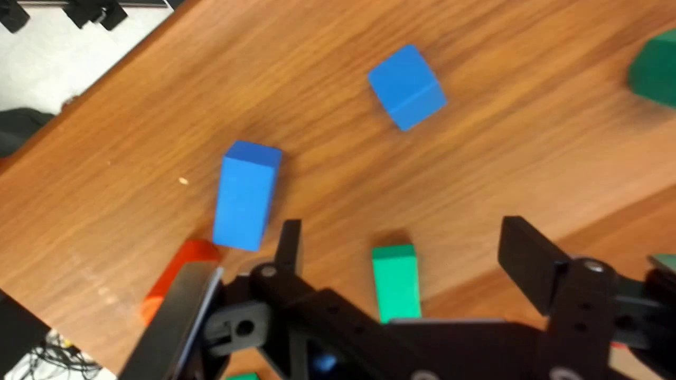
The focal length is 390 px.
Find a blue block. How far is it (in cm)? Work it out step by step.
Pixel: (244, 197)
Endpoints: (232, 247), (255, 144)
Size in pixels = √((255 − 232)² + (247 − 144)²) = 106 px
True size ≈ 6.5 cm
Distance from the camera = focal length × true size ÷ size in pixels = 390 × 6.5 ÷ 106 = 23.9 cm
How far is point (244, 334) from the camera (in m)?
0.115
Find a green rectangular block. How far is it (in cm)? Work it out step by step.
Pixel: (396, 285)
Endpoints: (375, 285), (418, 281)
Size in pixels = √((418 − 375)² + (285 − 281)²) = 43 px
True size ≈ 2.9 cm
Distance from the camera = focal length × true size ÷ size in pixels = 390 × 2.9 ÷ 43 = 26.3 cm
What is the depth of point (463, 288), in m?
0.285
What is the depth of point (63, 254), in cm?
28.2
